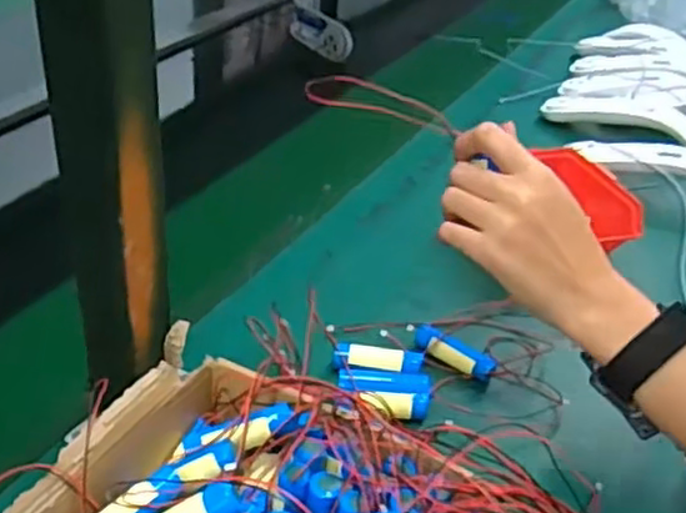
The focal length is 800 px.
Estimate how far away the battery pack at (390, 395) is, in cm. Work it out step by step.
Edge pixels: (338, 384), (431, 391)
Physical size ~ 6.8 cm
Size in the image = sqrt((431 - 338)**2 + (391 - 384)**2) = 93 px
Depth = focal length * physical size / size in the image = 800 * 6.8 / 93 = 58.5 cm
